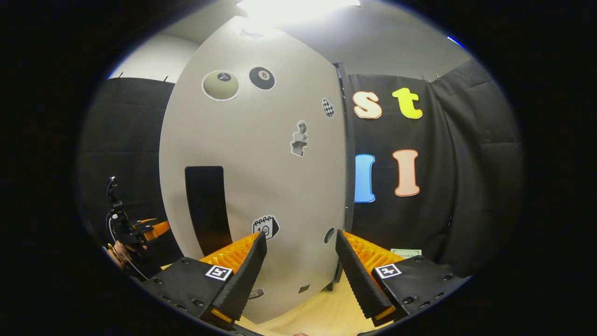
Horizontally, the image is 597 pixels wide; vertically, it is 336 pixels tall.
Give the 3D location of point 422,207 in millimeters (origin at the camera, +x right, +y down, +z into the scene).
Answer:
(673, 223, 588)

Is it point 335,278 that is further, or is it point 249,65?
point 335,278

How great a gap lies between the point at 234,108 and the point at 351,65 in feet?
3.778

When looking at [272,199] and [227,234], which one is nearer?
[227,234]

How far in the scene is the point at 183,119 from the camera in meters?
0.101

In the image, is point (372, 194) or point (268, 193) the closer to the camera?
point (268, 193)

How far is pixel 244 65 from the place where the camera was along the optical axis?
0.139m

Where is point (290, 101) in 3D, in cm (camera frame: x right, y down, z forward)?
(-1.4, -12.0, 20.1)

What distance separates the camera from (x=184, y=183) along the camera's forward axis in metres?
0.106

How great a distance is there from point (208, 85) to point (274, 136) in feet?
0.368

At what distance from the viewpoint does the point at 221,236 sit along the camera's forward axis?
127 millimetres

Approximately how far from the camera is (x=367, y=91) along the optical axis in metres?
0.749

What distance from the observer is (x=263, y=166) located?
17.4cm

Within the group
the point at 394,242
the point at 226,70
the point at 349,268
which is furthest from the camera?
the point at 394,242

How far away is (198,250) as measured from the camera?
10.7 centimetres

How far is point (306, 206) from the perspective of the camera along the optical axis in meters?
0.234

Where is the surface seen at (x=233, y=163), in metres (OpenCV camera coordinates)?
(-0.069, -0.010, 0.146)

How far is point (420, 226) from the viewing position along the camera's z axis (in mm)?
574

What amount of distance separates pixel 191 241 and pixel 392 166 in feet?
2.793

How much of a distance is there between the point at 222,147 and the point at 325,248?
30.2 cm

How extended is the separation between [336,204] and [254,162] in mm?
212

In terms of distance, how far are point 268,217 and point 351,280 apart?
0.431 feet

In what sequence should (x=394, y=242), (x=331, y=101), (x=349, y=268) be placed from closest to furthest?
(x=349, y=268) → (x=331, y=101) → (x=394, y=242)
